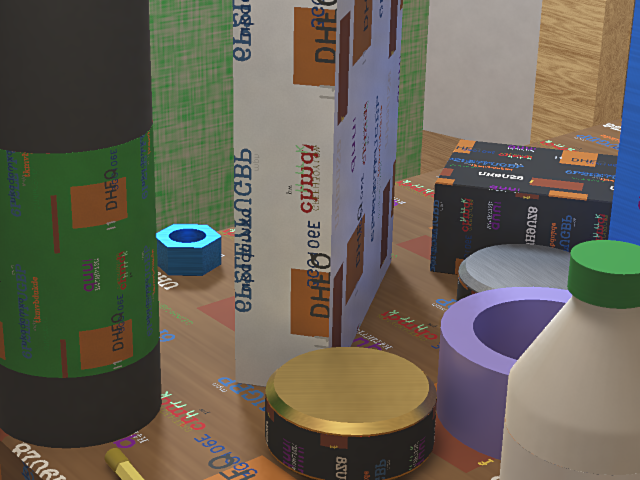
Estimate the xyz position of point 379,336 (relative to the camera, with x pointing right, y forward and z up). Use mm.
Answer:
(35, 760, -57)

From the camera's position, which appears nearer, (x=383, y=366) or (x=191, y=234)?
(x=383, y=366)

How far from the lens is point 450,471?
628 millimetres

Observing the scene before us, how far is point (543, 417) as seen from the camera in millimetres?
448

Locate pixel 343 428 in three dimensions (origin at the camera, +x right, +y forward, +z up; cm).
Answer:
(1.1, 60.0, -8.8)

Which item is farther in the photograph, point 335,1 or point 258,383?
point 258,383

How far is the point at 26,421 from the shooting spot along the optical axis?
2.097 ft

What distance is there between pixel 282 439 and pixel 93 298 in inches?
4.45

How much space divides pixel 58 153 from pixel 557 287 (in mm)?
311

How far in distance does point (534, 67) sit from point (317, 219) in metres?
3.193

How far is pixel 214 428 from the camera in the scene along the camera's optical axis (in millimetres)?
661

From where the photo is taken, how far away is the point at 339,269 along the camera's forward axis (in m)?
0.689

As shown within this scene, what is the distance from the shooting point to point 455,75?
3.920m

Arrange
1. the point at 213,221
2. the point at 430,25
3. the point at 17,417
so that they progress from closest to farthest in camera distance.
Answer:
the point at 17,417, the point at 213,221, the point at 430,25

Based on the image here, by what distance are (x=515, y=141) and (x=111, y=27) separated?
3.365 meters

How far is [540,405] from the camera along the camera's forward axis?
0.450m

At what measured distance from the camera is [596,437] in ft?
1.443
